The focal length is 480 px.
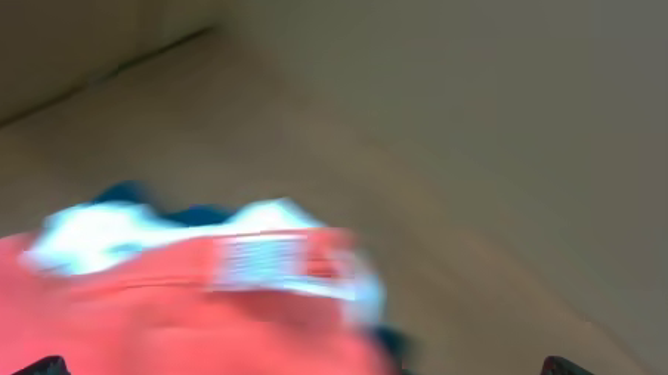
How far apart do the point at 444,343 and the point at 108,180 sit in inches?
13.48

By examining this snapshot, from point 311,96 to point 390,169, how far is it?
0.121 m

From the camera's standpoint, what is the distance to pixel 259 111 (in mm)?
540

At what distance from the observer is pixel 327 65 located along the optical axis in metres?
0.510

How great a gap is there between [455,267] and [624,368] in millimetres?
212

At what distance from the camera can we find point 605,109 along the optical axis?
392mm

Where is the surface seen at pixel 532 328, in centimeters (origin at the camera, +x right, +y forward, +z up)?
(20.7, 50.3, -14.7)

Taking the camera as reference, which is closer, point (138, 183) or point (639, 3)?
point (639, 3)

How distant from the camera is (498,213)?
1.646ft

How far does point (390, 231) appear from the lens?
508mm

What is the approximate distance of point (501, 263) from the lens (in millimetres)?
535

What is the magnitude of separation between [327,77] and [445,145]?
144 mm

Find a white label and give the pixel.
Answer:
(277, 257)

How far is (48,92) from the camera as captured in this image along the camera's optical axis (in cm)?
44.2

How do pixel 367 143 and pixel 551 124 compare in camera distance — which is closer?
pixel 551 124

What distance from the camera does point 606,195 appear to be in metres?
0.430

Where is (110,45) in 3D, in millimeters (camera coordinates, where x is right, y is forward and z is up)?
(-225, 475, 143)

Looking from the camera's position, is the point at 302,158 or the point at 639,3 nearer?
the point at 639,3
